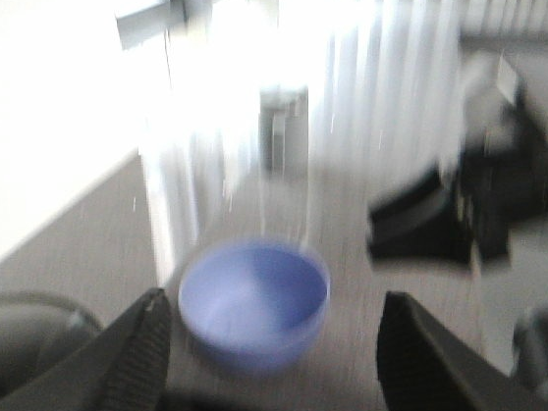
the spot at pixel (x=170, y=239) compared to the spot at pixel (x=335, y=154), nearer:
spot at pixel (x=170, y=239)
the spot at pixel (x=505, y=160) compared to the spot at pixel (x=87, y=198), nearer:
spot at pixel (x=505, y=160)
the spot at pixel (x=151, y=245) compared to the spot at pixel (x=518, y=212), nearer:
spot at pixel (x=518, y=212)
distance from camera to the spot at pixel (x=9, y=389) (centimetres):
28.0
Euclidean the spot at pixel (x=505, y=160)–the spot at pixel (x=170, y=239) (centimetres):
43.0
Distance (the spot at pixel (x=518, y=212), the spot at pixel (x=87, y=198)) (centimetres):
60.6
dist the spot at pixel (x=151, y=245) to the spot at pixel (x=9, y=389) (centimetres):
36.2
